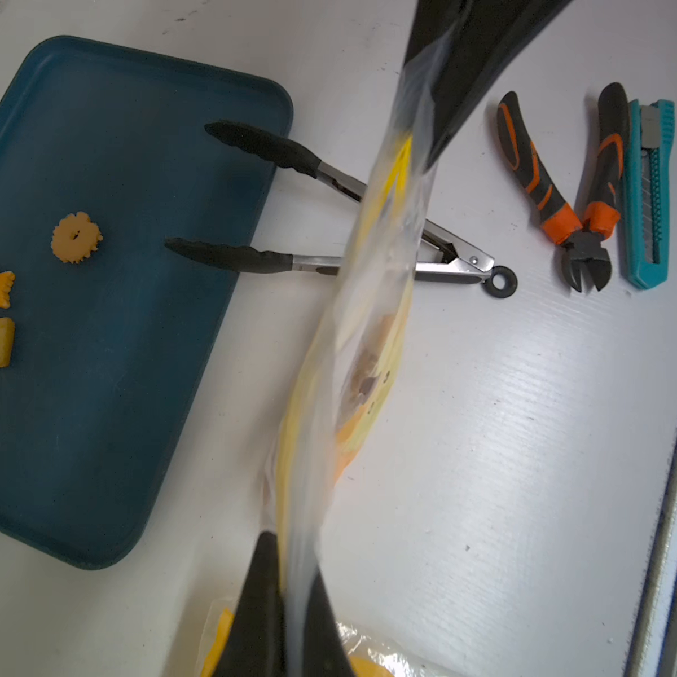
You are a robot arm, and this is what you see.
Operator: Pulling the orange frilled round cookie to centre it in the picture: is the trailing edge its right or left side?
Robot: Left.
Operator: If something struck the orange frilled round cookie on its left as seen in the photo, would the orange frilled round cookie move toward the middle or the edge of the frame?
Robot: The middle.
